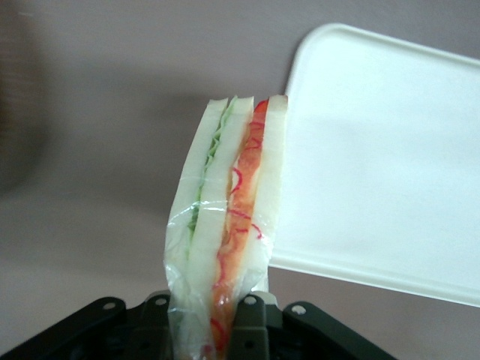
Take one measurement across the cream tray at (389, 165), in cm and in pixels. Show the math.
True span ≈ 28.8 cm
Edges: (374, 286), (397, 39)
Span in the image = √((397 - 374)² + (286 - 39)²) = 248 px
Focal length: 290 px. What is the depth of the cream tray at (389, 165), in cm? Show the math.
Distance = focal length × true span / span in the image = 290 × 28.8 / 248 = 33.7 cm
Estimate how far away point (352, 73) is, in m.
0.277
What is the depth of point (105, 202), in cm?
33.9
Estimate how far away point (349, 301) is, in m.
0.389
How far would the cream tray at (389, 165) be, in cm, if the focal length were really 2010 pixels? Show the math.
Distance = focal length × true span / span in the image = 2010 × 28.8 / 248 = 233.4 cm
